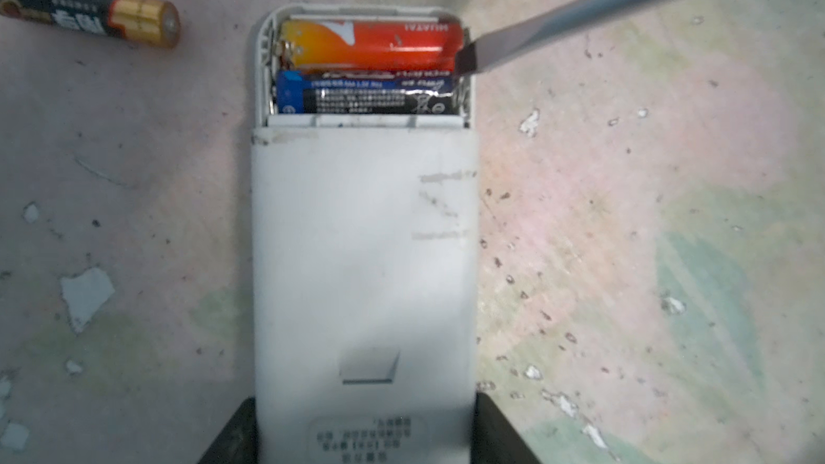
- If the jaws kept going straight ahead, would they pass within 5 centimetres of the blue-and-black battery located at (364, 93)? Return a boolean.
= False
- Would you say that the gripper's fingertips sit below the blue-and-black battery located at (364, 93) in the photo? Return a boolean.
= True
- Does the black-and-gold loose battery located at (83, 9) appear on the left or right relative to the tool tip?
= left
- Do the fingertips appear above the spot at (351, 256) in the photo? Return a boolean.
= False
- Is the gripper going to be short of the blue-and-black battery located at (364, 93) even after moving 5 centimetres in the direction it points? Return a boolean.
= False
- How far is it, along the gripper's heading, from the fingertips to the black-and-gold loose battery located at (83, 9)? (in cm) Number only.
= 3.6
